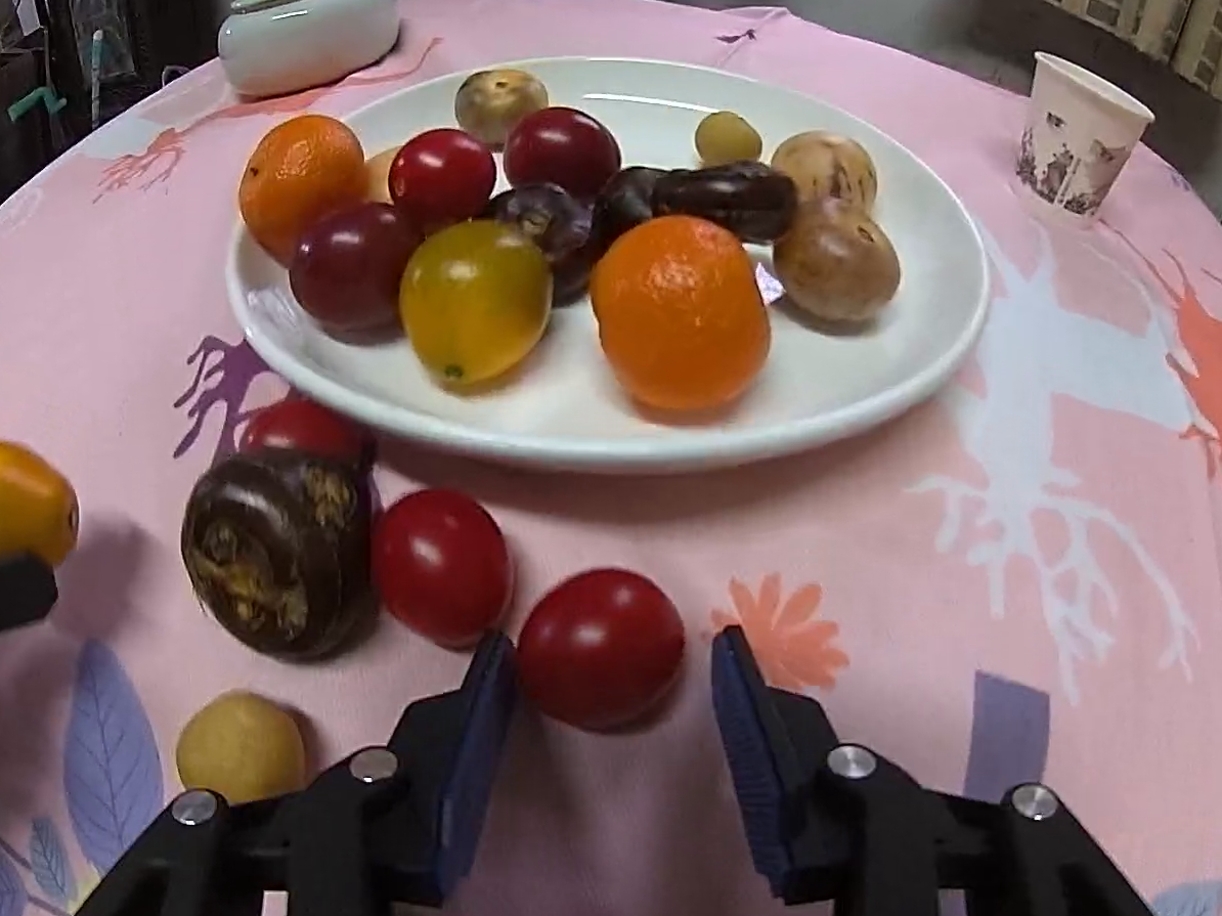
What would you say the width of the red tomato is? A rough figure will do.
31 millimetres
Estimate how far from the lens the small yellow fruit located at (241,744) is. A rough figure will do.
95 millimetres
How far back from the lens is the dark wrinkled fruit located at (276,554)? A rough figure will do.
109 millimetres
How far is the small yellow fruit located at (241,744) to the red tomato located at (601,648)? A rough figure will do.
71 millimetres
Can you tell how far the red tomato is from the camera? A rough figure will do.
108 millimetres
